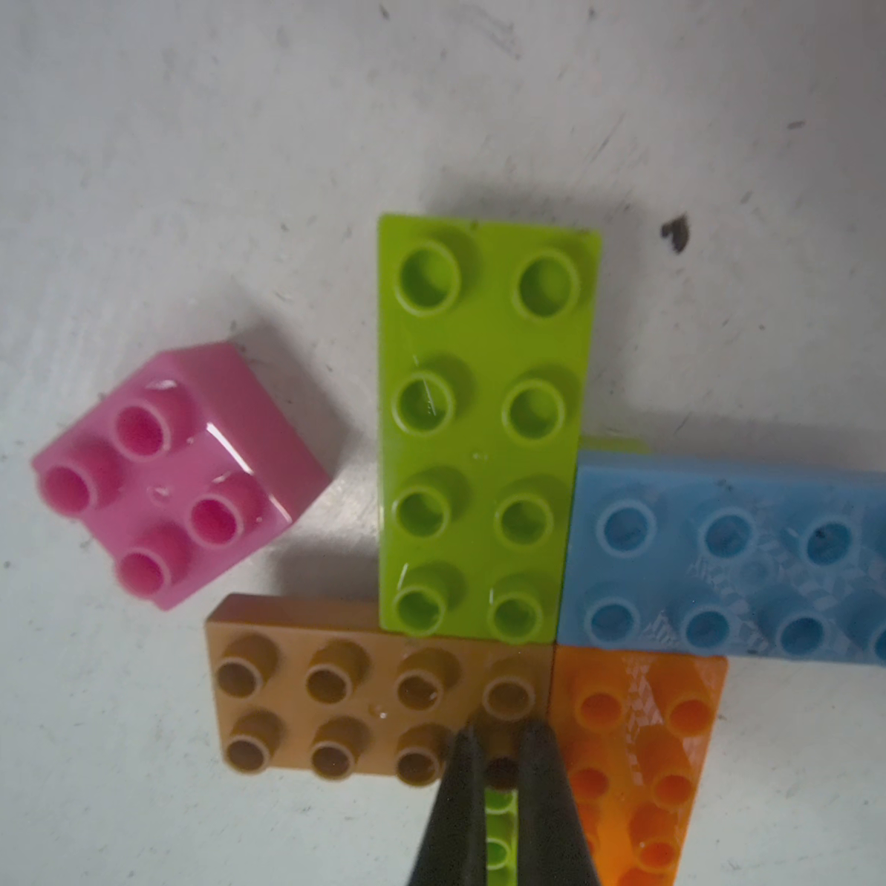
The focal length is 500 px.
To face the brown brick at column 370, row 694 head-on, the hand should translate 2 cm left and 1 cm up.
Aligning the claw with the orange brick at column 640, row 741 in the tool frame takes 3 cm right and 0 cm up.
